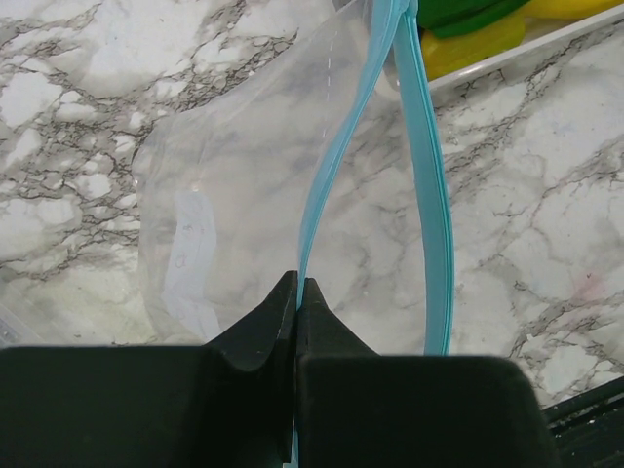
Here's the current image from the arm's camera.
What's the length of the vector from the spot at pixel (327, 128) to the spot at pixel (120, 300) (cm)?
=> The spot at pixel (120, 300) lies at a distance from the spot at pixel (327, 128) of about 24.7 centimetres.
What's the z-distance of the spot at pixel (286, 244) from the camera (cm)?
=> Relative to the camera, the spot at pixel (286, 244) sits at a depth of 35.2 centimetres.
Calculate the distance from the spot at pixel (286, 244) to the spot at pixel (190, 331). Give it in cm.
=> From the spot at pixel (286, 244) to the spot at pixel (190, 331) it is 12.0 centimetres.
